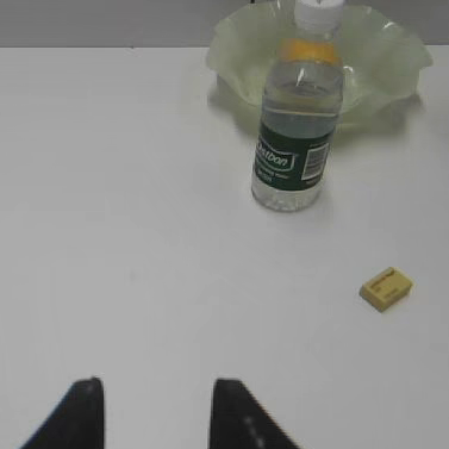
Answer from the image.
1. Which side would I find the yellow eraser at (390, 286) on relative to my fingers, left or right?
right
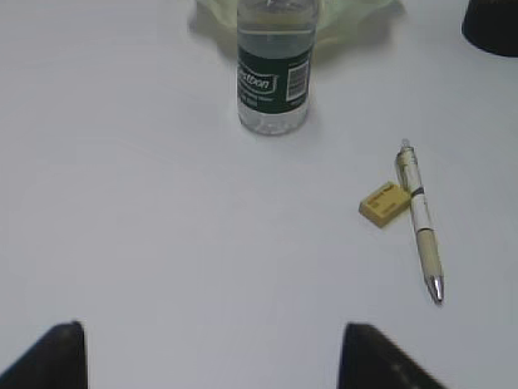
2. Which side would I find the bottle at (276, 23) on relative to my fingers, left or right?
right
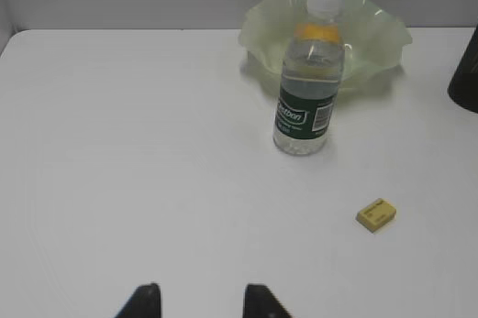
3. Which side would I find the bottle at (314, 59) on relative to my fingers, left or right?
right
